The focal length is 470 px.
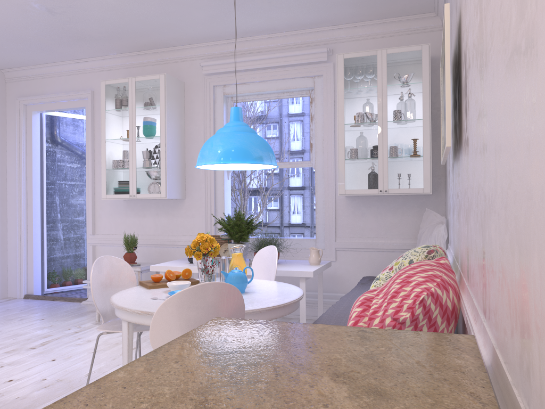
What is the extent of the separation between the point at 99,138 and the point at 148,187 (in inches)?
46.7

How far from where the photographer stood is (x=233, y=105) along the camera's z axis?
527cm

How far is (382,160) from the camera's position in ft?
13.8

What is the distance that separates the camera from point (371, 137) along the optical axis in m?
4.25

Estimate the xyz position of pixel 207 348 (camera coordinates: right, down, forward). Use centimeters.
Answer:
(-14, 31, 101)

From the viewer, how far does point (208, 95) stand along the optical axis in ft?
17.1

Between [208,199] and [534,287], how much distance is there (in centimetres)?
466

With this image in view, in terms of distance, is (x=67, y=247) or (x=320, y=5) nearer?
(x=320, y=5)

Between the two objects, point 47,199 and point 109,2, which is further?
point 47,199

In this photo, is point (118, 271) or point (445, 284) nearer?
point (445, 284)

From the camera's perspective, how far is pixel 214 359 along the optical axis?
933mm

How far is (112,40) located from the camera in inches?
199

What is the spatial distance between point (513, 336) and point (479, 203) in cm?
62

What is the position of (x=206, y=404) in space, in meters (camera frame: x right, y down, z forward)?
(-0.10, 0.31, 0.72)

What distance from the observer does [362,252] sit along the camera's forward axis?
467 cm

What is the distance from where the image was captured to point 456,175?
101 inches

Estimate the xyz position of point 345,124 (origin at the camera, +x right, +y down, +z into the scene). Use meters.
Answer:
(0.67, -0.73, 4.33)

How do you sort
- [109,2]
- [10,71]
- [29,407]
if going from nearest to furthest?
[29,407] → [109,2] → [10,71]

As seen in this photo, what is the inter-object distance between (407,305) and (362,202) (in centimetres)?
285

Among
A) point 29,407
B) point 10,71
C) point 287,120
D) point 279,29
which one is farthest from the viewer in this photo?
point 10,71

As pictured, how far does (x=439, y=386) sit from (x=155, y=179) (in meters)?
4.48

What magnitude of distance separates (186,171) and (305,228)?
137 inches

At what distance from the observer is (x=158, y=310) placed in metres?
1.82
